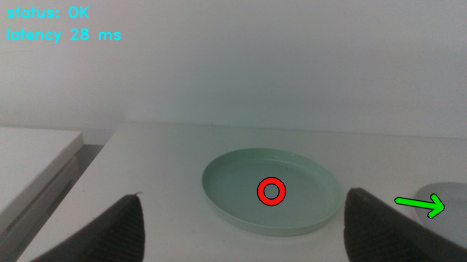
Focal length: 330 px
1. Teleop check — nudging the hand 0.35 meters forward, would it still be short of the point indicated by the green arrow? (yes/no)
no
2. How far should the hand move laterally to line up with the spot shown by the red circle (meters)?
right by 0.051 meters
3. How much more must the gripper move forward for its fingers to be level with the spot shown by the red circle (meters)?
0.304 meters
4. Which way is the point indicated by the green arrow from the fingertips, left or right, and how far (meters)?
right by 0.277 meters
